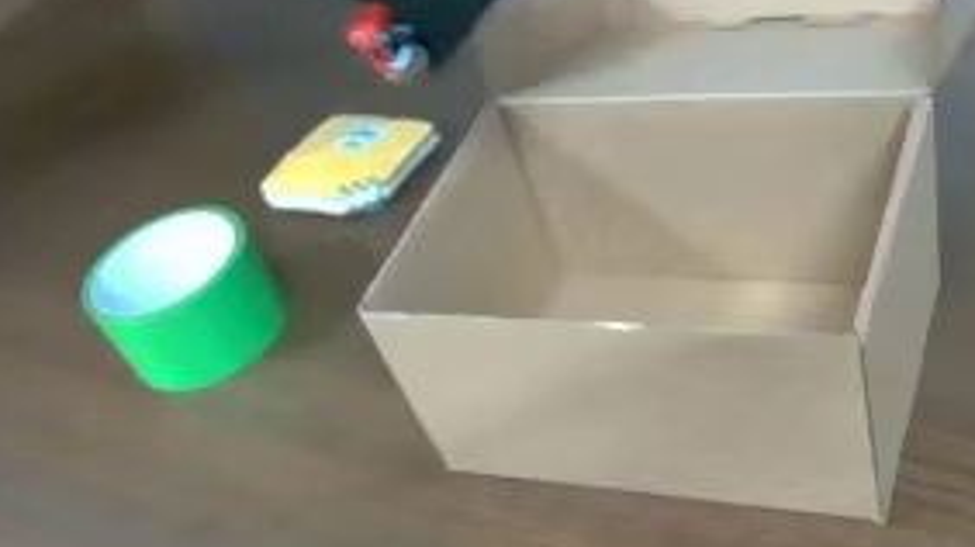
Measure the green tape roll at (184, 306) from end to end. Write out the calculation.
Physical size ≈ 7.9 cm
Edges: (116, 341), (257, 260)
Apparent size = sqrt((257 - 116)^2 + (341 - 260)^2) = 163 px
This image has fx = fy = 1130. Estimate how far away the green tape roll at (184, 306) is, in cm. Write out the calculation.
Depth = focal length * physical size / apparent size = 1130 * 7.9 / 163 = 54.8 cm
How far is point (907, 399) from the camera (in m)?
0.456
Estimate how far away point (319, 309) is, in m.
0.603
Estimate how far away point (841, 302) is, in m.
0.512
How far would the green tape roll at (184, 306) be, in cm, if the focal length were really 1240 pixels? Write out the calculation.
Depth = focal length * physical size / apparent size = 1240 * 7.9 / 163 = 60.1 cm
